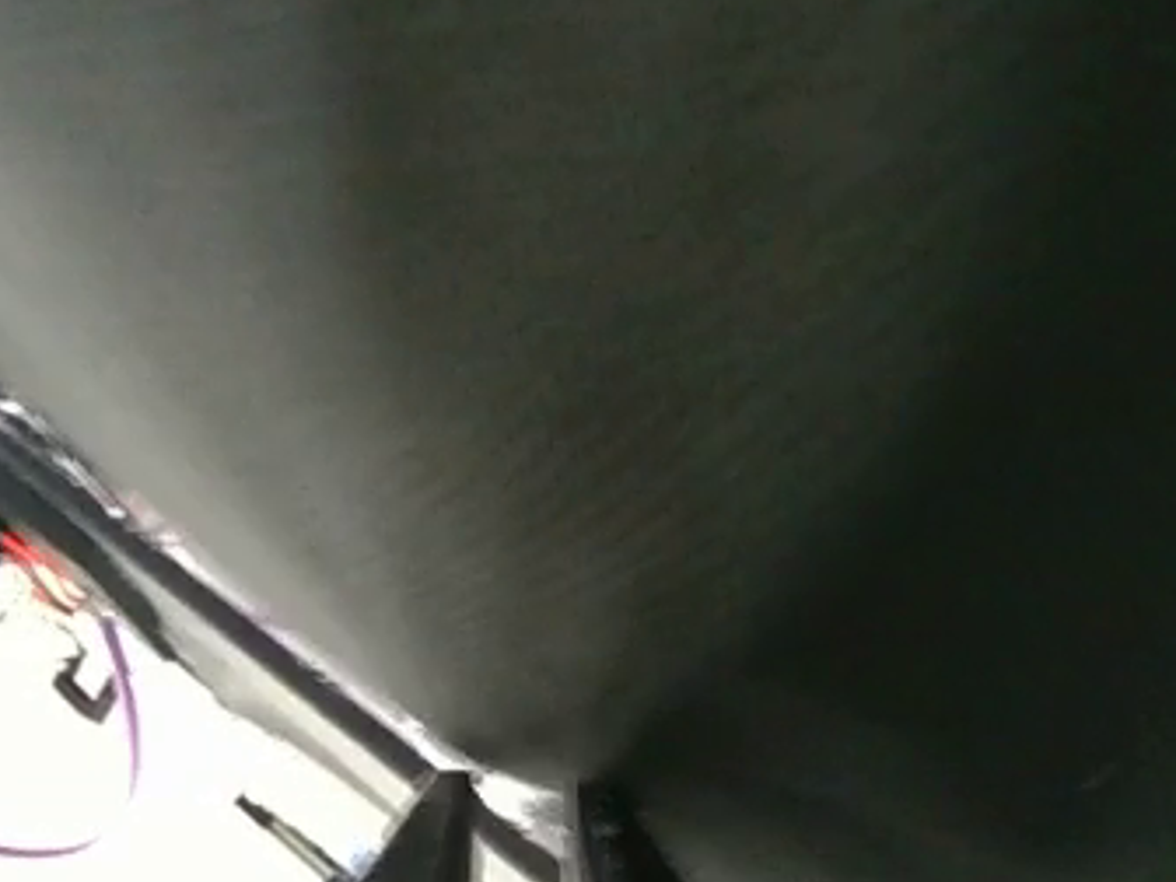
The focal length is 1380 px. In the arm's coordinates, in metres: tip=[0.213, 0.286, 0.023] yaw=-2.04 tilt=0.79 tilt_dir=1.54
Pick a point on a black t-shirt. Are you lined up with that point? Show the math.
Black t-shirt: at (803, 288)
Going straight down, the gripper lands at: (541, 771)
Error right in the image: about 0.009 m
Error up in the image: about 0.083 m
Image right, in the arm's axes = (cos(yaw), sin(yaw)) = (cos(-2.04), sin(-2.04)) = (-0.452, -0.892)
Image up, in the arm's axes = (-sin(yaw), cos(yaw)) = (0.892, -0.452)
Move = error right * image right + error up * image up = 0.009 * (-0.452, -0.892) + 0.083 * (0.892, -0.452) = (0.070, -0.046) m
Target = tip + move = (0.213, 0.286) + (0.070, -0.046) = (0.283, 0.240) m
Length of the move = sqrt(0.070^2 + (-0.046)^2) = 0.084 m
Lined up (within 0.02 m)? 0.084 >= 0.02, so no
